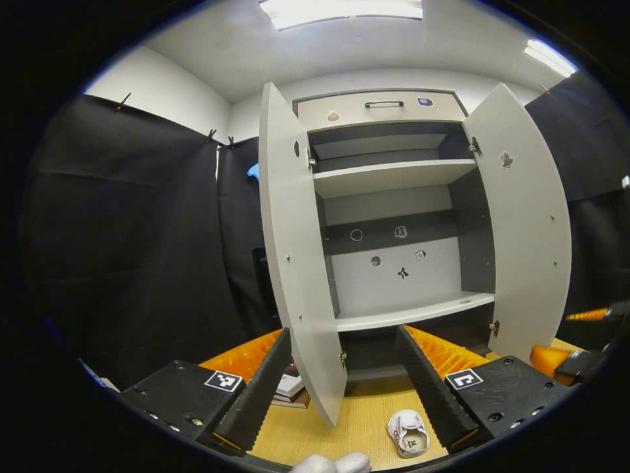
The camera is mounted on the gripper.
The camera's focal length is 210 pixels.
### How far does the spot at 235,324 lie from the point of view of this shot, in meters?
About 0.951 m

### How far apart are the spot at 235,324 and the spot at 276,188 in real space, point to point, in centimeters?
About 96.4 cm

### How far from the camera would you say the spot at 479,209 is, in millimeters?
About 475 mm

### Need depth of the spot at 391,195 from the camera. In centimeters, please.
About 70.0 cm

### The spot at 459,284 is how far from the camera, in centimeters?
About 64.6 cm

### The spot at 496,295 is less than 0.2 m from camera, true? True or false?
False

